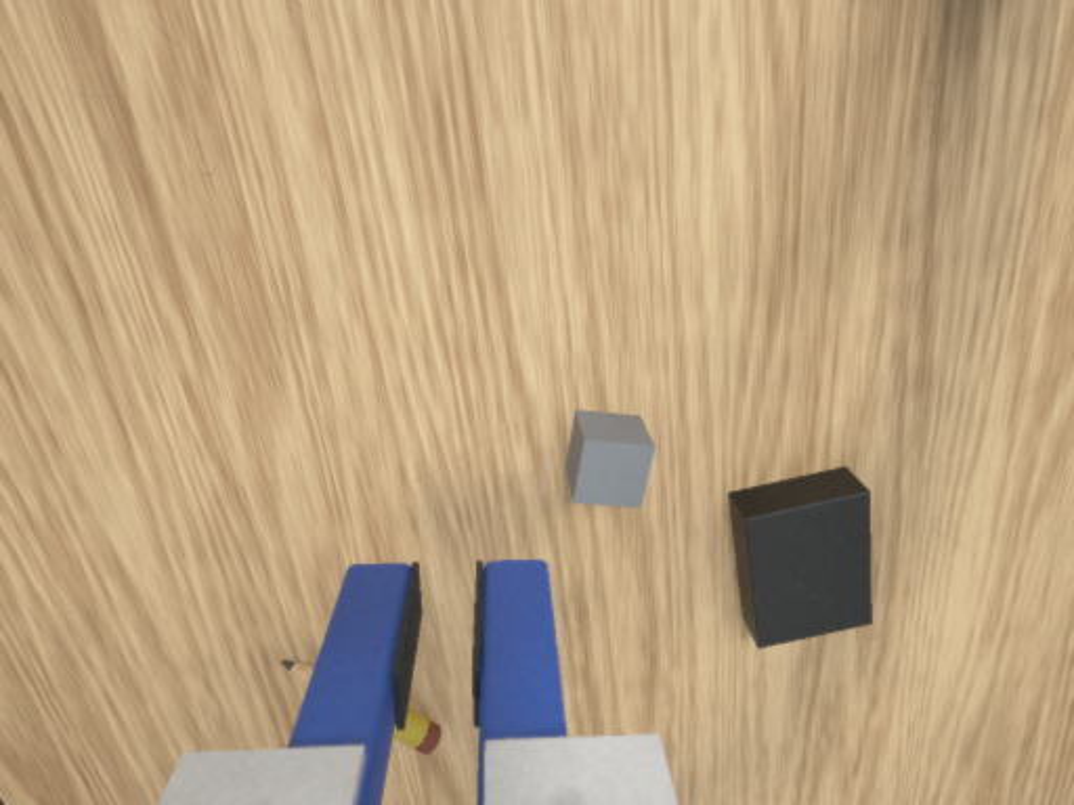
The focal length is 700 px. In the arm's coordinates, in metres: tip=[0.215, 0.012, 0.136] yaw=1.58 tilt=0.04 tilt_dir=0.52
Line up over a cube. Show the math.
Cube: at (609, 460)
Spot straight below the gripper: (467, 295)
Error right in the picture ≈ 0.060 m
Error up in the picture ≈ -0.068 m
Picture right, in the arm's axes = (cos(yaw), sin(yaw)) = (cos(1.58), sin(1.58)) = (-0.009, 1.000)
Picture up, in the arm's axes = (-sin(yaw), cos(yaw)) = (-1.000, -0.009)
Move = error right × picture right + error up × picture up = 0.060 × (-0.009, 1.000) + (-0.068) × (-1.000, -0.009) = (0.067, 0.061) m
Target = tip + move = (0.215, 0.012) + (0.067, 0.061) = (0.282, 0.073) m
Length of the move = √(0.067² + 0.061²) = 0.091 m
Lined up already (within 0.02 m)? 0.091 ≥ 0.02, so no
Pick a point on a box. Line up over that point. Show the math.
Box: at (804, 556)
Spot straight below the gripper: (467, 295)
Error right in the picture ≈ 0.163 m
Error up in the picture ≈ -0.129 m
Picture right, in the arm's axes = (cos(yaw), sin(yaw)) = (cos(1.58), sin(1.58)) = (-0.009, 1.000)
Picture up, in the arm's axes = (-sin(yaw), cos(yaw)) = (-1.000, -0.009)
Move = error right × picture right + error up × picture up = 0.163 × (-0.009, 1.000) + (-0.129) × (-1.000, -0.009) = (0.128, 0.164) m
Target = tip + move = (0.215, 0.012) + (0.128, 0.164) = (0.343, 0.176) m
Length of the move = √(0.128² + 0.164²) = 0.208 m
Lined up already (within 0.02 m)? 0.208 ≥ 0.02, so no
